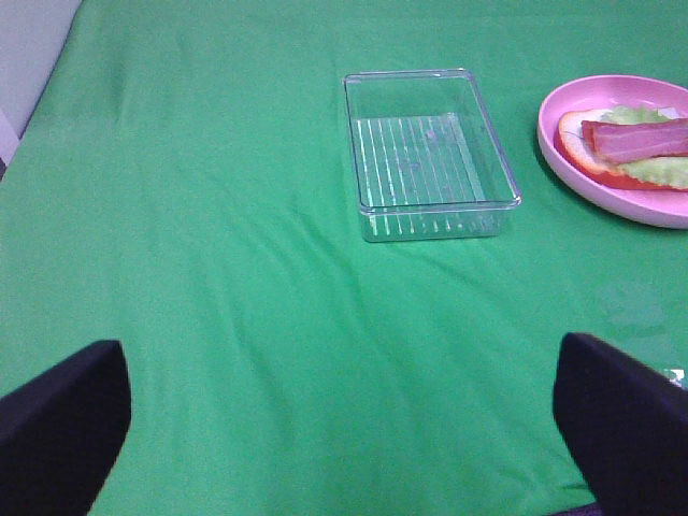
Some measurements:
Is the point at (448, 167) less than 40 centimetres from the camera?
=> No
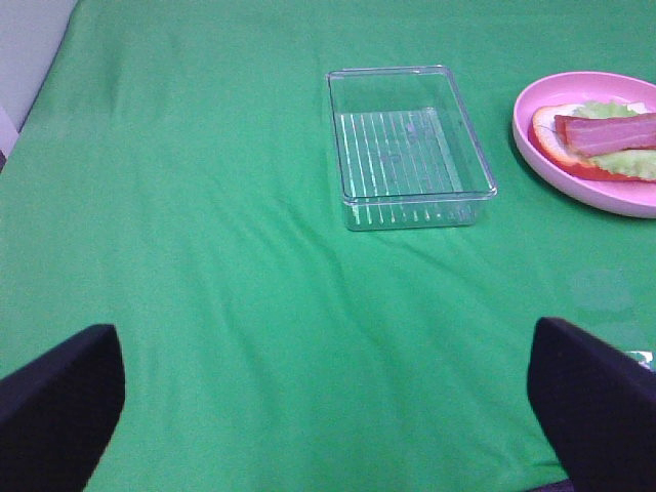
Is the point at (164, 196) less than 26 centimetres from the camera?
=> No
